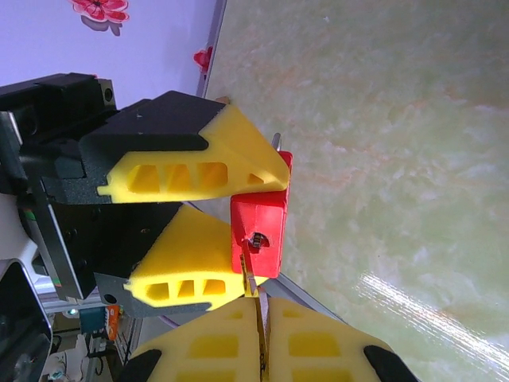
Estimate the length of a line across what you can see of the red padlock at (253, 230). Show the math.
True size ≈ 2.0 cm
Endpoints: (231, 230), (284, 230)
Size in pixels = 284 - 231 = 53 px
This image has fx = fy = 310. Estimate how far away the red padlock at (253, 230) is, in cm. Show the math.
Depth = focal length * true size / size in pixels = 310 * 2.0 / 53 = 11.7 cm
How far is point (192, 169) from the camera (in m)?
0.105
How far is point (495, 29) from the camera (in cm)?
27.0
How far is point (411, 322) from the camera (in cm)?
30.3
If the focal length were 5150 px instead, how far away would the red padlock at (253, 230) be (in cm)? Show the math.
Depth = focal length * true size / size in pixels = 5150 * 2.0 / 53 = 194.3 cm
